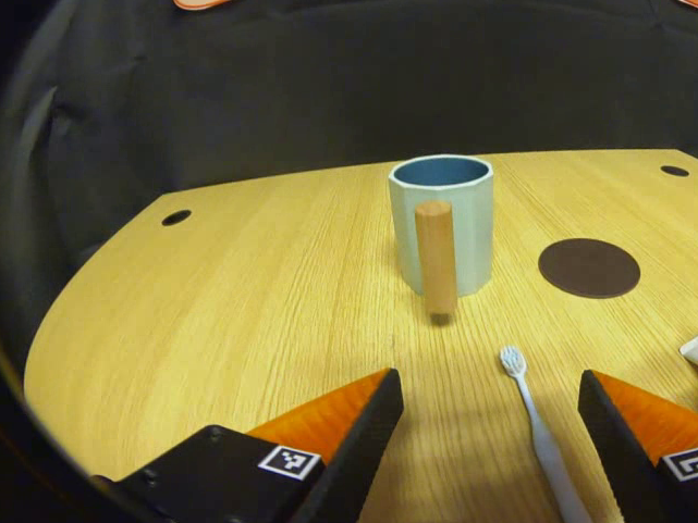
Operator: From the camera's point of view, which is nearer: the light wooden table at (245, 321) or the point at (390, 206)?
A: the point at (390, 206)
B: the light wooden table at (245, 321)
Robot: B: the light wooden table at (245, 321)
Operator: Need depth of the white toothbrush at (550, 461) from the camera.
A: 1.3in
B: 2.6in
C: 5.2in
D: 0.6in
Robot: C: 5.2in
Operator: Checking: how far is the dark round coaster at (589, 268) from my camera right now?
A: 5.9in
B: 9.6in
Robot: B: 9.6in
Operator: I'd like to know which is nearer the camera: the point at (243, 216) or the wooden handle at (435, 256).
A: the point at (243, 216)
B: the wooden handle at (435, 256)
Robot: B: the wooden handle at (435, 256)
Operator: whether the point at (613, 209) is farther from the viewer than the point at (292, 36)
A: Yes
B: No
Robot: B: No
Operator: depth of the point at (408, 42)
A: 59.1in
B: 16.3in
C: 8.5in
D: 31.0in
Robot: B: 16.3in
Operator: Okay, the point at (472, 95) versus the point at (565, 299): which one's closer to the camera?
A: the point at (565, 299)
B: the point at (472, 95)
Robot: A: the point at (565, 299)
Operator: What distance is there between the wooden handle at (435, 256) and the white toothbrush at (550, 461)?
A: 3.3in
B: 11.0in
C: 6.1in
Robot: C: 6.1in
